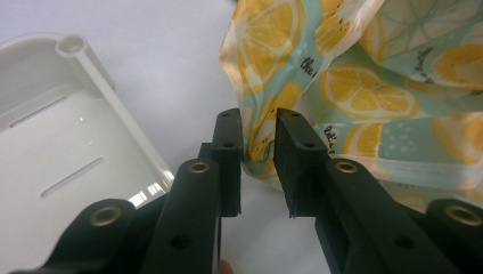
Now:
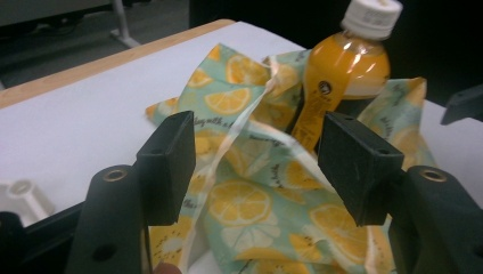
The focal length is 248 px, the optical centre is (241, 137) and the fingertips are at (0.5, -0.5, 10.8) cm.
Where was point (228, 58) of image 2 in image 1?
out of view
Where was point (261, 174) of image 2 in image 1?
[403, 59]
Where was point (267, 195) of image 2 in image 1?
[408, 92]
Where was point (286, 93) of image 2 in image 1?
out of view
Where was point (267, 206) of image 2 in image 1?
[411, 104]
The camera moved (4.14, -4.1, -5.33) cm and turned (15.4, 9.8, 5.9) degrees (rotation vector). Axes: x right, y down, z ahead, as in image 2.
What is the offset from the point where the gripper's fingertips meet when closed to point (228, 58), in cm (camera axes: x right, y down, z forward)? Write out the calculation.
In image 1: out of view, so can't triangulate
Depth by eye ~ 20.8 cm
Right of the camera = (x - centre x) * depth / focal length = (228 - 241) * 20.8 / 248 = -1.1 cm
Down from the camera = (y - centre y) * depth / focal length = (58 - 137) * 20.8 / 248 = -6.6 cm
Offset = (right, down, depth) - fingertips = (-1.1, -6.6, 20.8) - (0.5, -0.5, 10.8) = (-1.6, -6.1, 10.0) cm
Would the fingertips close on that exact spot? no
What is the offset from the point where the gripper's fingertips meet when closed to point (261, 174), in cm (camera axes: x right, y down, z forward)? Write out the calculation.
In image 1: (403, 59)
Lens distortion: small
Corrected for the turn = (403, 59) rotated by (-15.4, -9.8, -5.9) degrees = (338, 120)
Shift in x = 338 - 261 = 77 px
Pixels from centre = 338 - 241 = 97 px
Depth = (focal length * move right - pixels from centre * move ahead) / shift = (248 * 4.14 - 97 * (-5.33)) / 77 = (1026.72 - (-517.01)) / 77 = 1543.73 / 77 = 20.0 cm
Right of the camera = (x - centre x) * depth / focal length = (261 - 241) * 20.0 / 248 = 1.6 cm
Down from the camera = (y - centre y) * depth / focal length = (174 - 137) * 20.0 / 248 = 3.0 cm
Offset = (right, down, depth) - fingertips = (1.6, 3.0, 20.0) - (0.5, -0.5, 10.8) = (1.1, 3.5, 9.2) cm
Would the fingertips close on that exact spot? no
